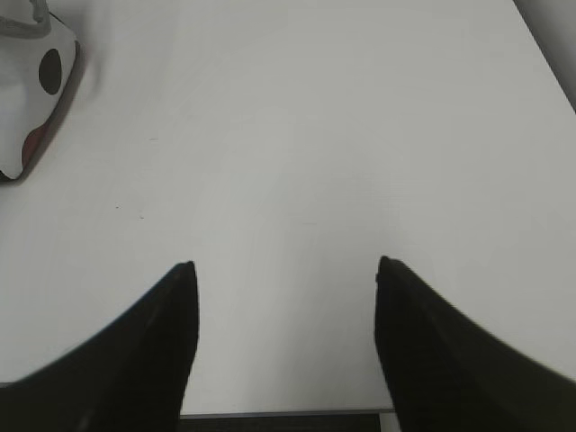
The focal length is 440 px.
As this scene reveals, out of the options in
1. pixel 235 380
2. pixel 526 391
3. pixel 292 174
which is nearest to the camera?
pixel 526 391

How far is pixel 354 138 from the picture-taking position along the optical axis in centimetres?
43.8

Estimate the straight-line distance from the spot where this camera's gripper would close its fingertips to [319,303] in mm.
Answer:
231

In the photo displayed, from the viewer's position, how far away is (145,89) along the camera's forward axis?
0.51m

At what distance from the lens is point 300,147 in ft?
1.44

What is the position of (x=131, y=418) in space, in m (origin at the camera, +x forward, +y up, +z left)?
(0.073, -0.036, 0.026)

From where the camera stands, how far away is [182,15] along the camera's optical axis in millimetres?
588

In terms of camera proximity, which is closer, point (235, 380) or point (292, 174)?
point (235, 380)

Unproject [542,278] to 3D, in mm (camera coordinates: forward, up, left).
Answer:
(340, -60, -193)

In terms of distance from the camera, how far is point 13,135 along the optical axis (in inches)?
16.52

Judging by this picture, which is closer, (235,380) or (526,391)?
(526,391)

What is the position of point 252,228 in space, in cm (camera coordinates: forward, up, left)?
(38.7, -2.5, 3.3)

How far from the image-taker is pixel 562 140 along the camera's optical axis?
415 millimetres

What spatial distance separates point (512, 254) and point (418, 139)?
5.38 inches

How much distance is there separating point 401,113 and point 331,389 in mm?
275

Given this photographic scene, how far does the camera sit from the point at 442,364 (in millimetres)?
77

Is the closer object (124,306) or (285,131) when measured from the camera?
(124,306)

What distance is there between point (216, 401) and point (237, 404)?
0.01 m

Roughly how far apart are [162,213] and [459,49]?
36.9 cm

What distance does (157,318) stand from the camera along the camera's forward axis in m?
0.09

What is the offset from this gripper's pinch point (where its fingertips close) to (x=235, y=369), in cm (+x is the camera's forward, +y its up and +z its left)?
(20.0, -9.7, 3.8)

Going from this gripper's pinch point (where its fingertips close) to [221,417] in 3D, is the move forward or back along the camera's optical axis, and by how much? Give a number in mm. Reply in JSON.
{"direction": "forward", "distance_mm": 184}

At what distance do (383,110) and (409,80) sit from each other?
0.05 metres

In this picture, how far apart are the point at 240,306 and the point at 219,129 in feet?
0.65

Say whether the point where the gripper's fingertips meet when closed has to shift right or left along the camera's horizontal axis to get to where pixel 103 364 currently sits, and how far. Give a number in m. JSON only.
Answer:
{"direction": "left", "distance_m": 0.029}

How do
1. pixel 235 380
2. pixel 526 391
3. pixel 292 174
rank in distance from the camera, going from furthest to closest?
pixel 292 174, pixel 235 380, pixel 526 391

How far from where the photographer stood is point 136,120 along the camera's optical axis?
1.570 feet
